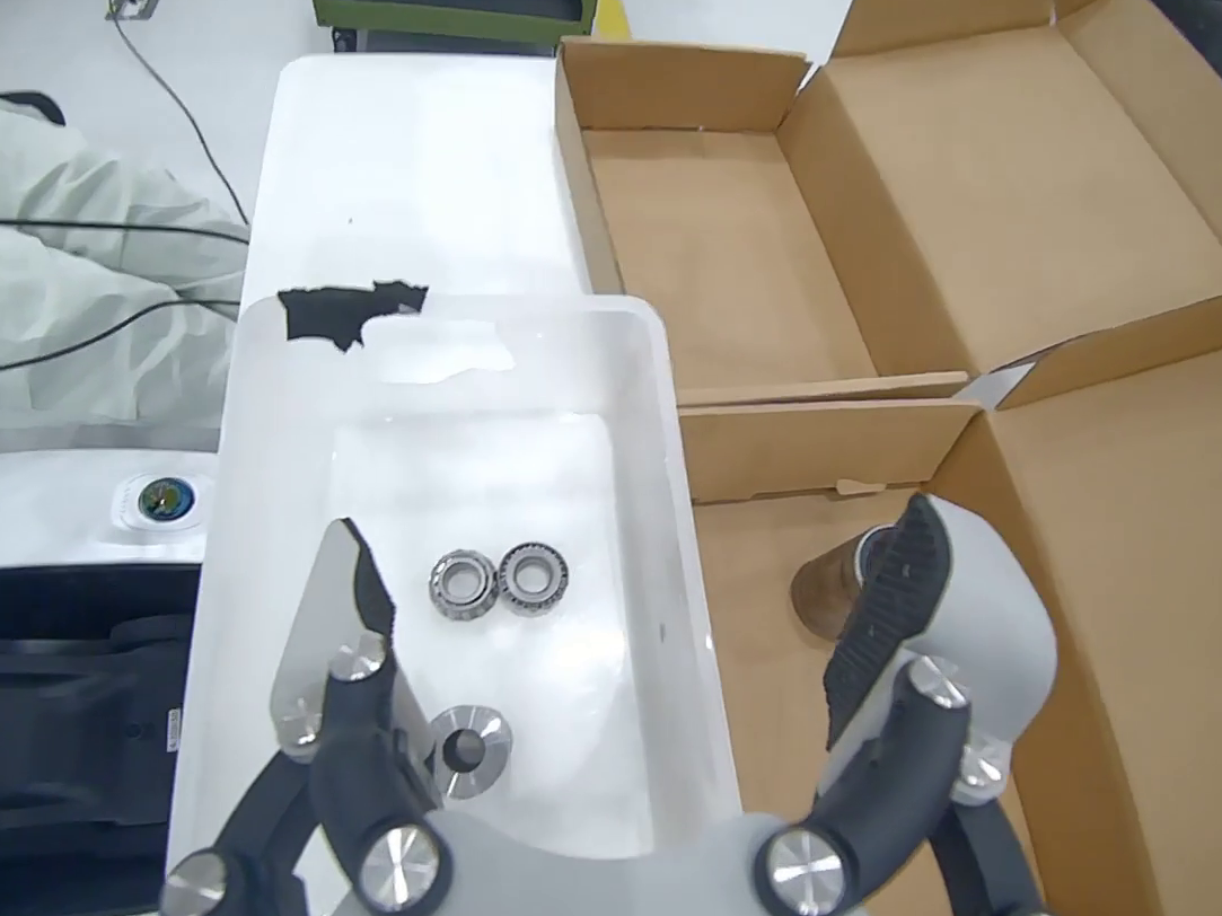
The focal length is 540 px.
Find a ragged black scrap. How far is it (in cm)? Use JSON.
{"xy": [348, 310], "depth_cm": 25.9}
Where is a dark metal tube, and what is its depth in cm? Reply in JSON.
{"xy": [818, 593], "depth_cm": 29.9}
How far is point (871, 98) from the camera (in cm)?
40.7
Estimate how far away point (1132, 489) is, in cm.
26.9
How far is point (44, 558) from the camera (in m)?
0.478
